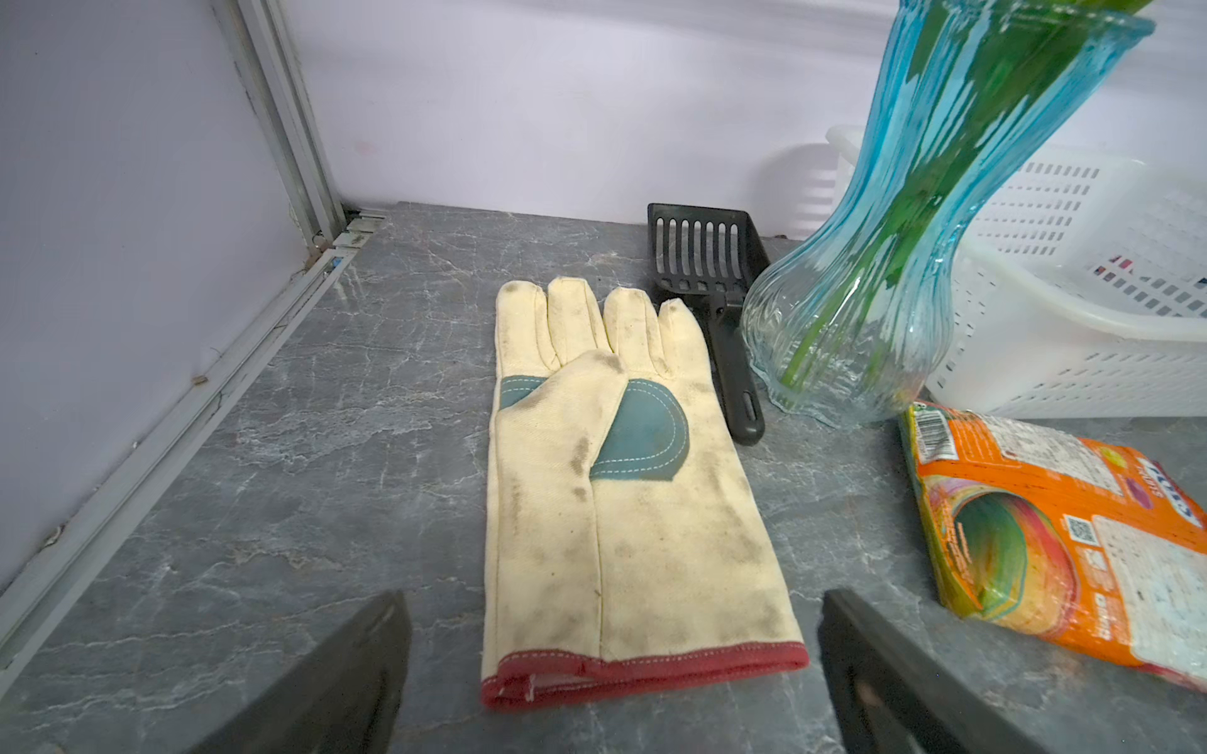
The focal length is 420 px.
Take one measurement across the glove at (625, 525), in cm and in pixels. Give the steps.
Physical size ≈ 20.4 cm
Edges: (600, 317), (646, 690)
Size in the image = √((646 - 600)² + (690 - 317)²) = 376 px
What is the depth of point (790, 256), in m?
0.25
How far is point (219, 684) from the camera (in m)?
0.15
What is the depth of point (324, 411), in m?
0.24
